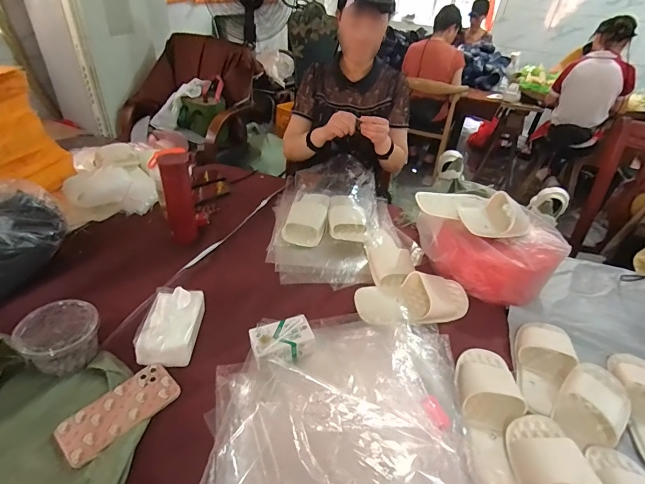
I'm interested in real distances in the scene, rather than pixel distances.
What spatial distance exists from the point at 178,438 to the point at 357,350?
0.31 metres

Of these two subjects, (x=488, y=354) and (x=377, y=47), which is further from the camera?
(x=377, y=47)

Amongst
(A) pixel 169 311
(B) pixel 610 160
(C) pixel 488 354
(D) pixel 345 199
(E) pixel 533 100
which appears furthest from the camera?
(E) pixel 533 100

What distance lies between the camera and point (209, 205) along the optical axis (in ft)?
3.32

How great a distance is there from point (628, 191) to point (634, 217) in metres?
0.09

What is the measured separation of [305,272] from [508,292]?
44.7 cm

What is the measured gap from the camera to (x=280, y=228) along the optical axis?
947mm

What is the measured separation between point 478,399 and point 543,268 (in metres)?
0.33

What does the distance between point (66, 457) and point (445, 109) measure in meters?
2.35

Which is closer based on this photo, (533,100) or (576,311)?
(576,311)

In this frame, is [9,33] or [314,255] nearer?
[314,255]

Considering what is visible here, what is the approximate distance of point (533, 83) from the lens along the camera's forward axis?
2.24 metres

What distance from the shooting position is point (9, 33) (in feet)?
5.36

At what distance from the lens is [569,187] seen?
2.15m

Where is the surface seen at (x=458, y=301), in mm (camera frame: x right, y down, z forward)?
(298, 130, 791)

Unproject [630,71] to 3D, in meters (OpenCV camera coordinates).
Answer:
(1.470, -0.815, 1.731)

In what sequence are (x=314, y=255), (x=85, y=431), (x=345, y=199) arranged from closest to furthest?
1. (x=85, y=431)
2. (x=314, y=255)
3. (x=345, y=199)

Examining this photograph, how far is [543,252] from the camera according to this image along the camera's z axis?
2.521 feet

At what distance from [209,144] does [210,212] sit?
2.723 ft

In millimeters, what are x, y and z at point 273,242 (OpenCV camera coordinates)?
(-125, 1, 918)

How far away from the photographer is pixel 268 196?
1.07 metres

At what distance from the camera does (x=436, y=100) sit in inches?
88.01

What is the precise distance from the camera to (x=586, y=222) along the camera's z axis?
1267mm
